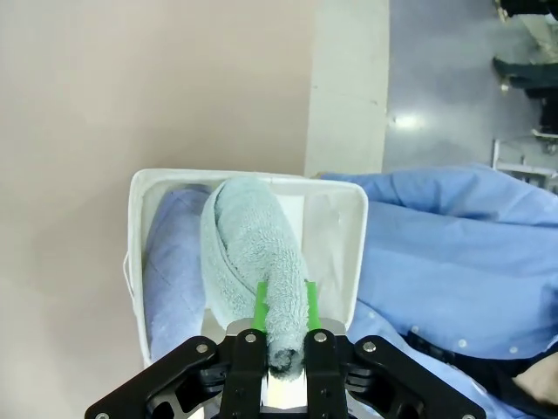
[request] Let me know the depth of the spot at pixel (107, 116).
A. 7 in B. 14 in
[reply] B
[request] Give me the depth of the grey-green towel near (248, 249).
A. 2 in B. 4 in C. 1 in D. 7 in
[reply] D
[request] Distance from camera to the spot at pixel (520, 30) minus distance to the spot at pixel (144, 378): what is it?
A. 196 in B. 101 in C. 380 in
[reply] B
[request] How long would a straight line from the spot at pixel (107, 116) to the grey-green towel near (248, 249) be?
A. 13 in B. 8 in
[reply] A
